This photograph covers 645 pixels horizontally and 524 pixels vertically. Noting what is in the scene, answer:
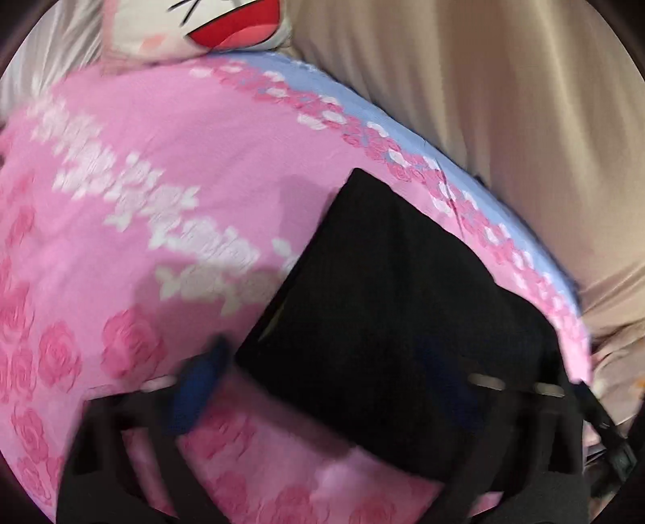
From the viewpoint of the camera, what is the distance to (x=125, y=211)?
0.413ft

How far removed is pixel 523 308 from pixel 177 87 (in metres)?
0.534

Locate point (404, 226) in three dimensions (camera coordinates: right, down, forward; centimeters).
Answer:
(7.1, -3.0, 20.1)

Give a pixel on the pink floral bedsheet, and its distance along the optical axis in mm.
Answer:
(133, 201), 132 mm

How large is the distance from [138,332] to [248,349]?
0.060 metres

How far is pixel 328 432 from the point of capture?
0.110 meters

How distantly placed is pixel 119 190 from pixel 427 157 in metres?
0.432

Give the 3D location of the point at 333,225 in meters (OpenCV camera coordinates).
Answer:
(0.010, -0.026, 0.178)

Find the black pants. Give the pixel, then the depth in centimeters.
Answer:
(386, 306), 15.5 centimeters

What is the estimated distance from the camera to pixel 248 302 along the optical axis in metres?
0.134

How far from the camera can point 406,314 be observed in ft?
0.519

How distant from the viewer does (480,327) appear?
0.188 m

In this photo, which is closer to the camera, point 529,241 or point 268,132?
point 268,132

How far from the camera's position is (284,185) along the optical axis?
0.196 meters

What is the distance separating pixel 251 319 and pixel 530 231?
0.623 m

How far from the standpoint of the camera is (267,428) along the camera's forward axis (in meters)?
0.101

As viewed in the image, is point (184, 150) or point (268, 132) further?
point (268, 132)

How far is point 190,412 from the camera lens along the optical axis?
2.59 inches

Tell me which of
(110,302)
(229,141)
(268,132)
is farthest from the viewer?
(268,132)
